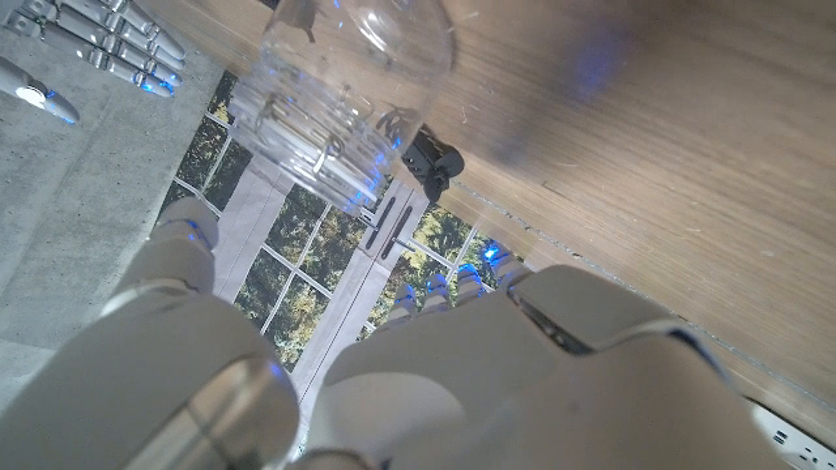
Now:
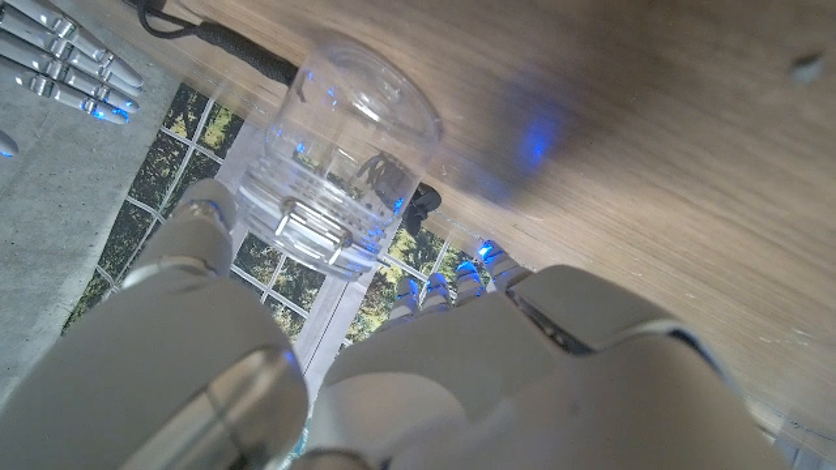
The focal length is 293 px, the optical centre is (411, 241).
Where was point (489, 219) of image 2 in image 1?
[516, 182]
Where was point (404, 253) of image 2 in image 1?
[429, 238]
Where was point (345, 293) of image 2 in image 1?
[369, 275]
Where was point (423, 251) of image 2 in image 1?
[449, 237]
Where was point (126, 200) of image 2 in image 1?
[173, 180]
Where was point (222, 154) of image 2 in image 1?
hidden
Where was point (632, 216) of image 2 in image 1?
[696, 124]
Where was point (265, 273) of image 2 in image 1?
[293, 253]
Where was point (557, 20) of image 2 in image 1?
out of view
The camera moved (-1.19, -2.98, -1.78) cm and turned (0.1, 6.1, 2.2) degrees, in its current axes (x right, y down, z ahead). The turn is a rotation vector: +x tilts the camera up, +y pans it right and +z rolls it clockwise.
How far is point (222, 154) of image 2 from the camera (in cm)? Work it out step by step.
In image 1: hidden, so can't triangulate
Estimated depth ~ 75.3 cm
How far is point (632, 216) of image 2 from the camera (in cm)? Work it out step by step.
In image 1: (696, 124)
Lens distortion: small, but non-square pixels can throw off triangulation
Estimated depth ~ 12.7 cm
